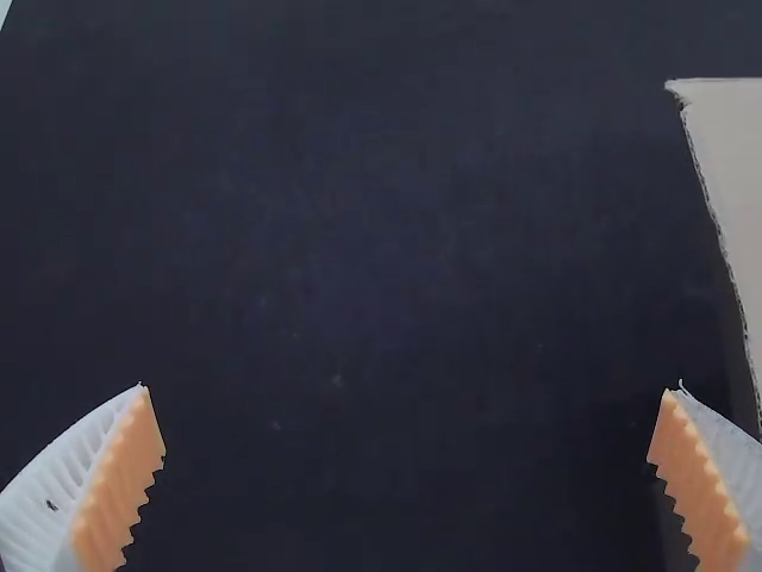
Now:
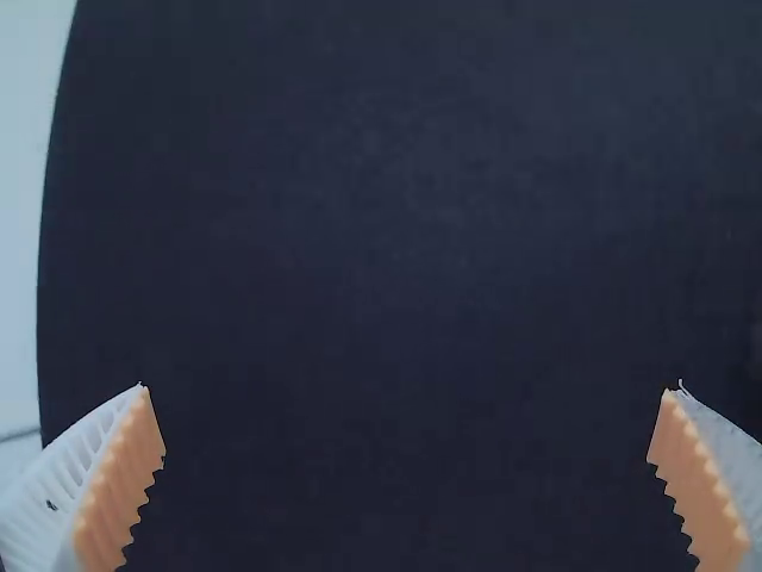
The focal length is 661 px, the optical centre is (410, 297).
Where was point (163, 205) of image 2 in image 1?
[42, 296]
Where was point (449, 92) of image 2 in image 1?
[338, 199]
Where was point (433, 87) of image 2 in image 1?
[322, 191]
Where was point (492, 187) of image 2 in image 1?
[374, 317]
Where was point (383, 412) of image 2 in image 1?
[252, 551]
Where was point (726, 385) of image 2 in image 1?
[616, 545]
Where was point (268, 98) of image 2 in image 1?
[149, 186]
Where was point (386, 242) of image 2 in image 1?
[258, 370]
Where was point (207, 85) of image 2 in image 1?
[92, 161]
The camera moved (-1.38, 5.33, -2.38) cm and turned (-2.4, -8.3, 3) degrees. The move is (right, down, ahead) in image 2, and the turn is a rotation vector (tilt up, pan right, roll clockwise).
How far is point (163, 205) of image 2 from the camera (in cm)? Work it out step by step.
Same point in image 1: (42, 296)
Lens distortion: too large to triangulate
Depth by eye ≈ 38.8 cm
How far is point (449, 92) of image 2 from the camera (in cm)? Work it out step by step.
Same point in image 1: (338, 199)
Lens distortion: too large to triangulate
Depth by eye ≈ 36.1 cm
